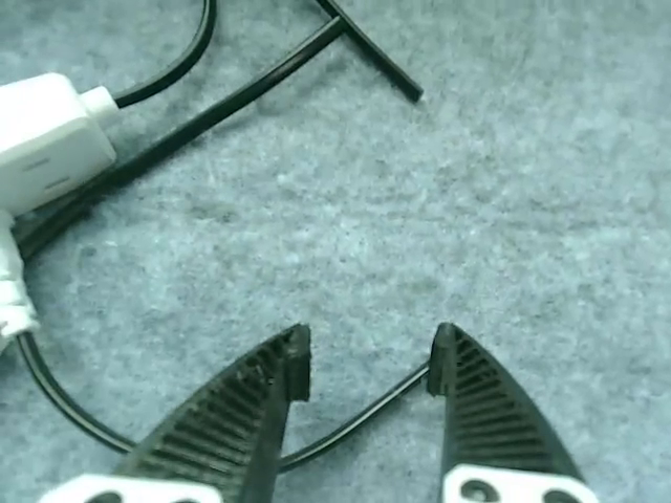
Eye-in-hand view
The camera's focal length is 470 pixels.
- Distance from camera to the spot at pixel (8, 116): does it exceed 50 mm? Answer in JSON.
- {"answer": true}
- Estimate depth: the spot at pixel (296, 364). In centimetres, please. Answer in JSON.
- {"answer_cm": 10.4}
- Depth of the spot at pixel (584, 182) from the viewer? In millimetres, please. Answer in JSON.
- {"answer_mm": 147}
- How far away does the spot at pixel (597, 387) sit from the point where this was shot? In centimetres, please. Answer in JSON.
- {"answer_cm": 13.3}
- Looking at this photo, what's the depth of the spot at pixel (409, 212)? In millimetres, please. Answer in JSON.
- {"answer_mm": 145}
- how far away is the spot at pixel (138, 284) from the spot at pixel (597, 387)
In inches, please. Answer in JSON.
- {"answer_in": 5.3}
